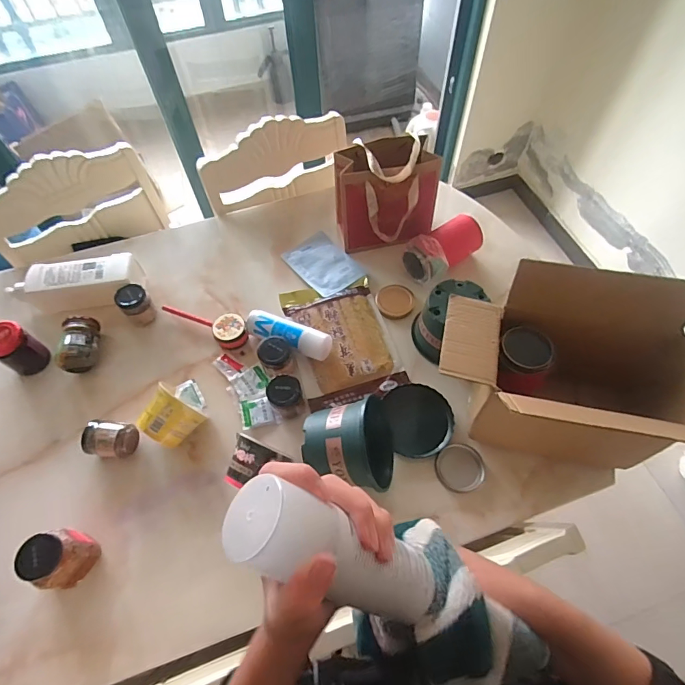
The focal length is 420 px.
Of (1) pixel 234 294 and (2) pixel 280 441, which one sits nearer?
(2) pixel 280 441

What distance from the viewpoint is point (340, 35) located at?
200.5 centimetres

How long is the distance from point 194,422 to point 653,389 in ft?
2.36

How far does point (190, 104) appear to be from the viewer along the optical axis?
2.13 meters

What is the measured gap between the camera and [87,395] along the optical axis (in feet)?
2.56

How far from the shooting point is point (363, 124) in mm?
2420

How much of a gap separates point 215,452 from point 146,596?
22.1cm

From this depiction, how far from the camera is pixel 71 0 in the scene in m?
2.03

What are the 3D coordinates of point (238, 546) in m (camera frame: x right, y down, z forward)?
(-0.057, 0.111, 0.231)

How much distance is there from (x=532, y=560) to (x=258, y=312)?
581 mm

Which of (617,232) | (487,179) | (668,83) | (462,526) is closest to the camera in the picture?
(462,526)

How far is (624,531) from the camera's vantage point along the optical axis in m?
1.48

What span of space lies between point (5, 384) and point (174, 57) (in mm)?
1766

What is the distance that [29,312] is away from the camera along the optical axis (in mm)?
858

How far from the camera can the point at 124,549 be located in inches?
25.66

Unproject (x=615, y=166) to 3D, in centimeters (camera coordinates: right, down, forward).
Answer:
(97.2, -62.7, 150.6)

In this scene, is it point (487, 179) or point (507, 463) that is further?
point (487, 179)

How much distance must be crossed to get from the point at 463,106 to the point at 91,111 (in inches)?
57.63

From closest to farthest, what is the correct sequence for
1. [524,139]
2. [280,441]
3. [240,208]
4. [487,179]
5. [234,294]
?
[280,441] → [234,294] → [240,208] → [524,139] → [487,179]

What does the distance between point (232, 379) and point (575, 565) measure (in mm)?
1471

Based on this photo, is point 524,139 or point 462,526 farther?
point 524,139

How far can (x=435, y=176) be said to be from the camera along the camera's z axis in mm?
818

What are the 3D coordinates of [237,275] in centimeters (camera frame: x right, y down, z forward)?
(-22.4, -14.4, 90.4)
